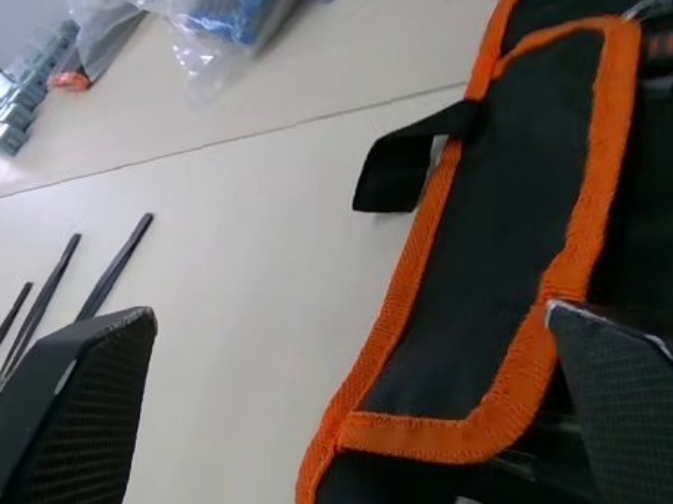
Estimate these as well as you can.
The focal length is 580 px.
The camera sees the point at (409,429) at a depth of 13.7 cm.
Of the point at (114,238) and the point at (666,484), the one in front from the camera's view is the point at (666,484).
Of the point at (14,294) and the point at (275,134), the one with the larger depth is the point at (14,294).
The point at (3,357) and the point at (658,397) differ in depth, and the closer of them is the point at (658,397).
